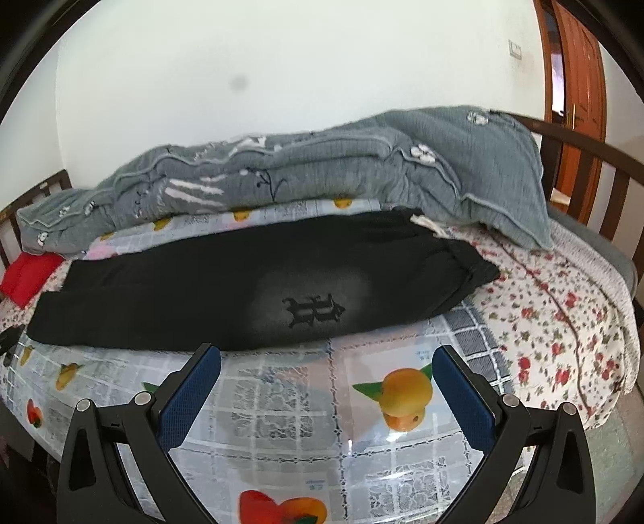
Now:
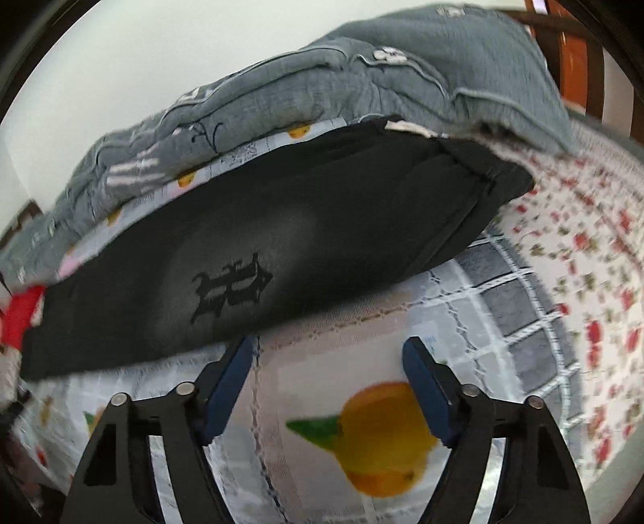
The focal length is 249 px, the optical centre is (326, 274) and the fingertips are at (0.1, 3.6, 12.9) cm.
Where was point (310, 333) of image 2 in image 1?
[364, 343]
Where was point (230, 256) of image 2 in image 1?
[310, 292]
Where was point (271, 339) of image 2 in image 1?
[338, 344]
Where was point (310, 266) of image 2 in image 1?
[371, 308]
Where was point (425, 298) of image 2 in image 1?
[425, 333]
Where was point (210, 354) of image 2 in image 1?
[295, 349]
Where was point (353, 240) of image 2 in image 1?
[391, 297]
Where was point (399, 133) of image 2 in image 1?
[419, 226]
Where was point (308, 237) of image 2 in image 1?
[366, 291]
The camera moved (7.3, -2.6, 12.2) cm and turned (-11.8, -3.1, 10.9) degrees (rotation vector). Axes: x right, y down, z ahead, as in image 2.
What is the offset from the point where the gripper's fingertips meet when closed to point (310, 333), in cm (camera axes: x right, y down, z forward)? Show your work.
In image 1: (364, 343)
Lens distortion: small
Without the rotation = (364, 343) rotated by (11.8, 3.1, -10.9) degrees = (384, 281)
Parallax in x = 384 − 310 = 74 px
Pixels from centre = 384 − 326 = 58 px
Depth = (focal length × move right − pixels from centre × move ahead) ÷ parallax = (249 × 7.3 − 58 × 12.2) ÷ 74 = (1817.7 − 707.6) ÷ 74 = 1110.1 ÷ 74 = 15.0 cm
Right of the camera = (x − centre x) × depth ÷ focal length = (310 − 326) × 15.0 ÷ 249 = -1.0 cm
Down from the camera = (y − centre y) × depth ÷ focal length = (333 − 274) × 15.0 ÷ 249 = 3.6 cm
Offset = (right, down, depth) − fingertips = (-1.0, 3.6, 15.0) − (0.1, 3.6, 12.9) = (-1.1, 0.0, 2.1) cm
Between the fingers? no
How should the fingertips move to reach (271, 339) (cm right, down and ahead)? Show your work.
In image 1: (338, 344)
Lens distortion: small
Without the rotation = (338, 344) rotated by (11.8, 3.1, -10.9) degrees = (359, 287)
Parallax in x = 359 − 271 = 88 px
Pixels from centre = 359 − 326 = 33 px
Depth = (focal length × move right − pixels from centre × move ahead) ÷ parallax = (249 × 7.3 − 33 × 12.2) ÷ 88 = (1817.7 − 402.6) ÷ 88 = 1415.1 ÷ 88 = 16.1 cm
Right of the camera ≈ -3.7 cm
Down from the camera ≈ 4.4 cm
Offset = (right, down, depth) − fingertips = (-3.7, 4.4, 16.1) − (0.1, 3.6, 12.9) = (-3.8, 0.8, 3.2) cm
Between the fingers? no
